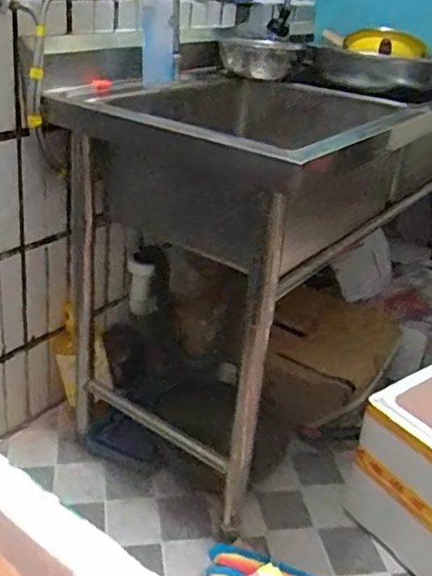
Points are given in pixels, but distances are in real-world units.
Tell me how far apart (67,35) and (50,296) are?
23.78 inches

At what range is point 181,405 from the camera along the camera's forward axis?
60.56 inches

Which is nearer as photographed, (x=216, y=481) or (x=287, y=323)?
(x=216, y=481)

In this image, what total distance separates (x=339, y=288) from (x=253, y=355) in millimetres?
920

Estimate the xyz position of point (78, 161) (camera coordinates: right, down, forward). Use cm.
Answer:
(-27.4, -25.1, 117.6)

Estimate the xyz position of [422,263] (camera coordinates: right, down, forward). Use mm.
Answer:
(618, -74, 1846)

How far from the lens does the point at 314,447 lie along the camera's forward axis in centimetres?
153.2

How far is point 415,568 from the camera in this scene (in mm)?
1227

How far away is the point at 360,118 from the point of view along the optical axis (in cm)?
137.4

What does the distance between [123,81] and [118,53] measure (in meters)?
0.059

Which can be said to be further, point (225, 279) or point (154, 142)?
point (225, 279)

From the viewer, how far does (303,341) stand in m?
1.598

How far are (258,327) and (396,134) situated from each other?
42.41 inches

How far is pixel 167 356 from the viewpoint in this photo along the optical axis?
5.181ft

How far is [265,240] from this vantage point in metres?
0.992

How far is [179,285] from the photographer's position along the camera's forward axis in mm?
1698

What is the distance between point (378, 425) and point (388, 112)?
0.684 m

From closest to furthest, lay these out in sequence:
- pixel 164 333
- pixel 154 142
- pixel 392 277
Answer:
1. pixel 154 142
2. pixel 164 333
3. pixel 392 277

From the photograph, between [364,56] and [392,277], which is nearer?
[364,56]

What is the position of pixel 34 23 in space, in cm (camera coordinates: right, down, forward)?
(-32.8, -48.0, 105.1)

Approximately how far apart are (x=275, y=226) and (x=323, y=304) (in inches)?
38.16

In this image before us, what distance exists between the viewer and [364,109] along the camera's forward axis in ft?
4.489

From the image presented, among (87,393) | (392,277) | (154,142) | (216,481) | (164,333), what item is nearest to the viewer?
(154,142)
